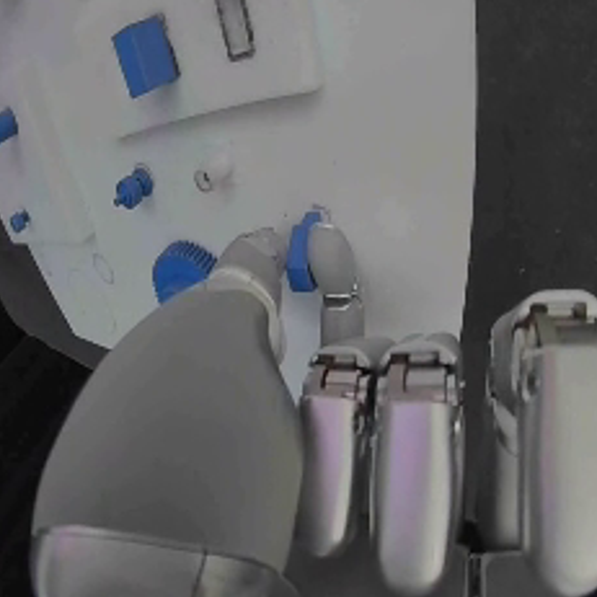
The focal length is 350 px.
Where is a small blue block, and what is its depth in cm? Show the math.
Position in the image: (146, 55)
Endpoints: (136, 25), (155, 86)
Size in pixels = √((155 - 136)² + (86 - 25)²) = 64 px
Actual size ≈ 2.1 cm
Distance = focal length · actual size / size in pixels = 350 · 2.1 / 64 = 11.5 cm
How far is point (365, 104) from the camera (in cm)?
11.0
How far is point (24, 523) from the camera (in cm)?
58.8
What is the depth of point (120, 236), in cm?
21.8
